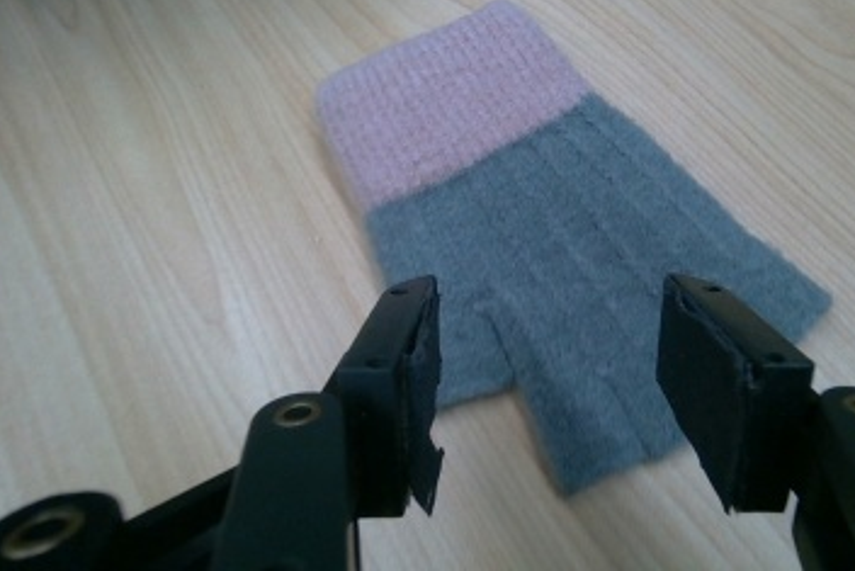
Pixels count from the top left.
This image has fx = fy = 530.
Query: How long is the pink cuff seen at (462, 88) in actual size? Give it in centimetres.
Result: It's 8.9 centimetres long.
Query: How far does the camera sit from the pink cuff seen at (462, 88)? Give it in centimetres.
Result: Around 19.0 centimetres.
